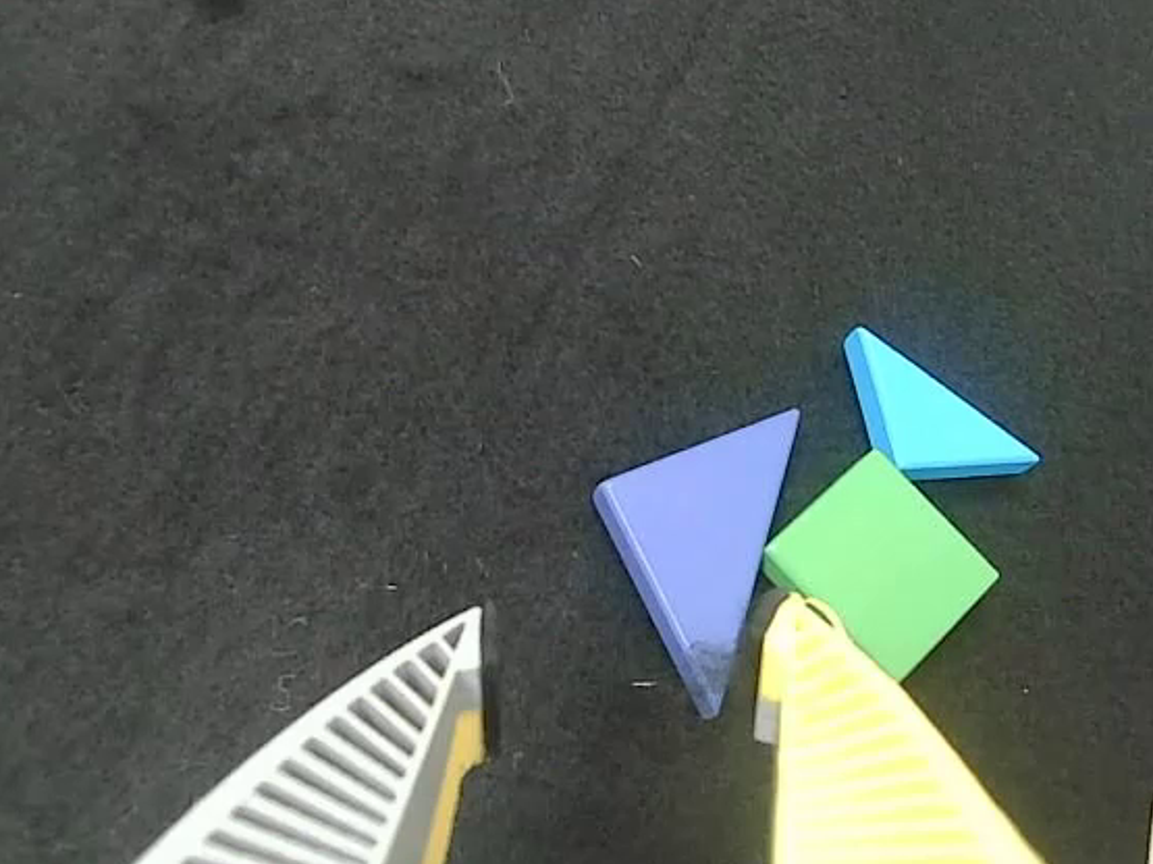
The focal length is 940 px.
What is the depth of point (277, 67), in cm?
21.3
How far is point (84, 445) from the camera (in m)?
0.176
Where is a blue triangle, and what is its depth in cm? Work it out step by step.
Position in the image: (684, 516)
Edge pixels: (605, 524), (759, 566)
Apparent size = √((759 - 605)² + (566 - 524)²) = 160 px
Real size ≈ 3.0 cm
Depth = focal length × real size / apparent size = 940 × 3.0 / 160 = 17.6 cm
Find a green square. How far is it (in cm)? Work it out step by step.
Position in the image: (869, 551)
Edge pixels: (812, 503), (944, 635)
Apparent size = √((944 - 812)² + (635 - 503)²) = 187 px
Real size ≈ 3.5 cm
Depth = focal length × real size / apparent size = 940 × 3.5 / 187 = 17.6 cm
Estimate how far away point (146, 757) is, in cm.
15.9
